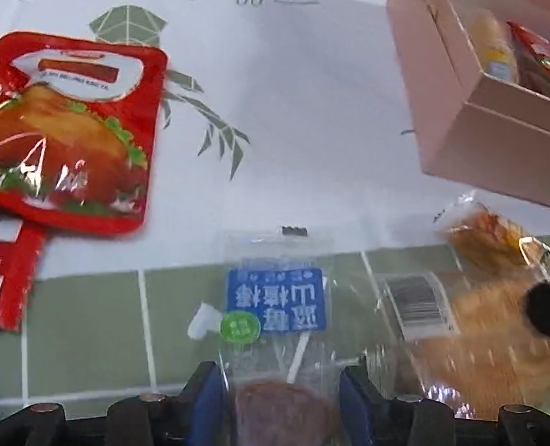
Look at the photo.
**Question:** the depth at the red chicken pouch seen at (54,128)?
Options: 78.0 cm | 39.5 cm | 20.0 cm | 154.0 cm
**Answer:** 20.0 cm

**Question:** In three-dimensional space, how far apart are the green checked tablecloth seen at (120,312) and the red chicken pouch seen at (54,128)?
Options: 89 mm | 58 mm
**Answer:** 89 mm

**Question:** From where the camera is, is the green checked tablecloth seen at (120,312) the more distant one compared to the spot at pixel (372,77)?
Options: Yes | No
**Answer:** No

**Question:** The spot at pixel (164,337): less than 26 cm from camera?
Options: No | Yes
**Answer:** Yes

